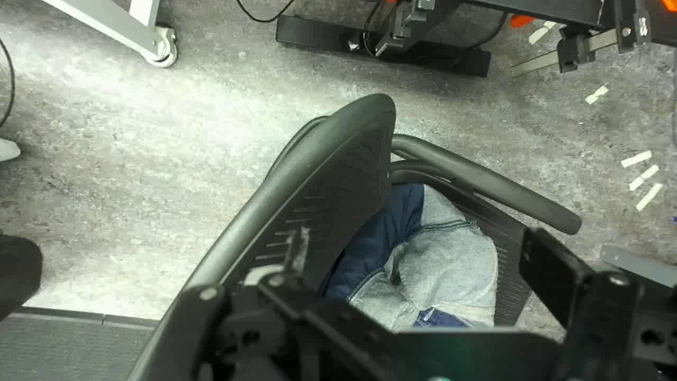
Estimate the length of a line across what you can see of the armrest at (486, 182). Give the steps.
True size ≈ 3.6 cm
Edges: (480, 194), (492, 171)
Size in the image = √((492 - 480)² + (194 - 171)²) = 26 px
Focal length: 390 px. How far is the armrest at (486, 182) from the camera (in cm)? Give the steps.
Distance from the camera = focal length · true size / size in the image = 390 · 3.6 / 26 = 54.0 cm
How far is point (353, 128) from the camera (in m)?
0.28
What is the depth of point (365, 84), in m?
1.22
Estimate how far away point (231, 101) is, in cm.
120.1
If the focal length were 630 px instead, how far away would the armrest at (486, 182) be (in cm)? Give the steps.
Distance from the camera = focal length · true size / size in the image = 630 · 3.6 / 26 = 87.2 cm
